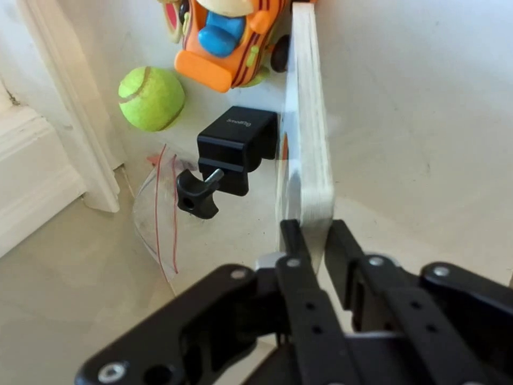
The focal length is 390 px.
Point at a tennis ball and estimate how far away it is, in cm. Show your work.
Position in the image: (151, 98)
Edges: (120, 99), (185, 99)
Size in the image = 185 - 120 = 65 px
Physical size ≈ 6.4 cm
Depth = focal length * physical size / size in the image = 390 * 6.4 / 65 = 38.4 cm
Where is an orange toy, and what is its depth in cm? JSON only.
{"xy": [231, 48], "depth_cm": 29.5}
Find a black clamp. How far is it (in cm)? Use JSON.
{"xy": [236, 141], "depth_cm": 33.4}
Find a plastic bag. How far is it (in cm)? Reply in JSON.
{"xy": [161, 214], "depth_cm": 41.4}
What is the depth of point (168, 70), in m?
0.400
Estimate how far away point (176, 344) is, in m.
0.090
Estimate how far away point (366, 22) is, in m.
0.289
